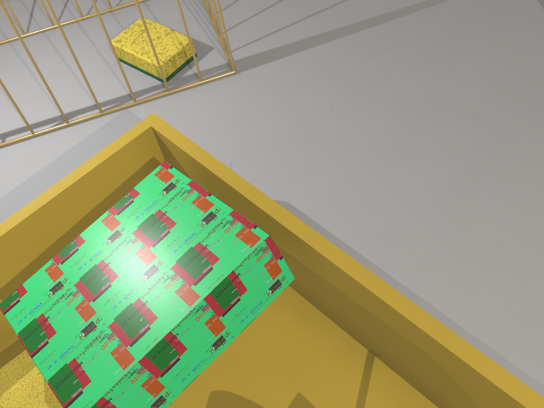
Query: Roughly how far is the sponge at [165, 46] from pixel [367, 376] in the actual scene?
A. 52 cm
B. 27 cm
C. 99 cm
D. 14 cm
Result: A
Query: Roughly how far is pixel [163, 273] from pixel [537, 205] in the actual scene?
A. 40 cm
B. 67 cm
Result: A
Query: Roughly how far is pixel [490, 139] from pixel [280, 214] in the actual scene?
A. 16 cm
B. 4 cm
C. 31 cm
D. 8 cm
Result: C
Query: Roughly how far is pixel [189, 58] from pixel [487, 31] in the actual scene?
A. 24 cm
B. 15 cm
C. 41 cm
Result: C
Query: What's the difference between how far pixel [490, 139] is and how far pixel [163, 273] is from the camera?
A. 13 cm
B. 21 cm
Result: B
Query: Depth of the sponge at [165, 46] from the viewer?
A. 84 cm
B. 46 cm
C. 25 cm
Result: A
